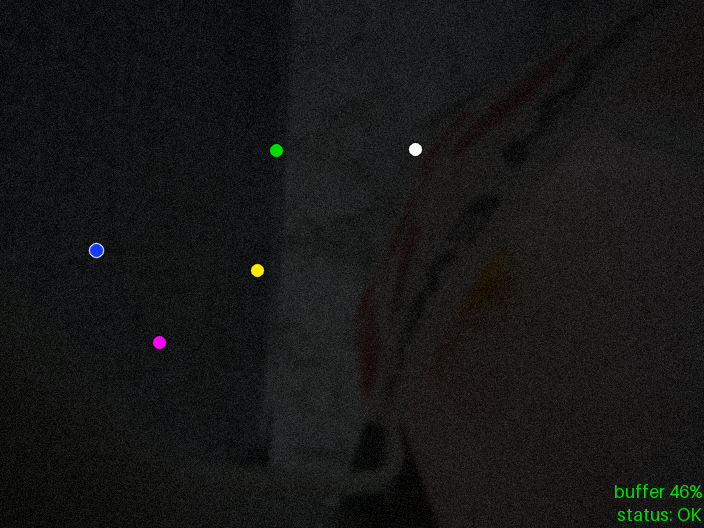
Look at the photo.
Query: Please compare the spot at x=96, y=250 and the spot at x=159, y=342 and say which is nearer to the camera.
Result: The spot at x=96, y=250.
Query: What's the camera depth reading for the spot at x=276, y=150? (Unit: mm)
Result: ~501 mm.
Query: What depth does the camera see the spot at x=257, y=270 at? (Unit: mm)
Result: ~499 mm.
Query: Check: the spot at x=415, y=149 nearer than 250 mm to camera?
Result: Nope.
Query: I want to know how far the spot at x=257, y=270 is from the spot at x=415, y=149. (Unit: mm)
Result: ~307 mm.
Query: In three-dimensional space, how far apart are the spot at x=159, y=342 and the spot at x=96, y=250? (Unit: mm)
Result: ~120 mm.
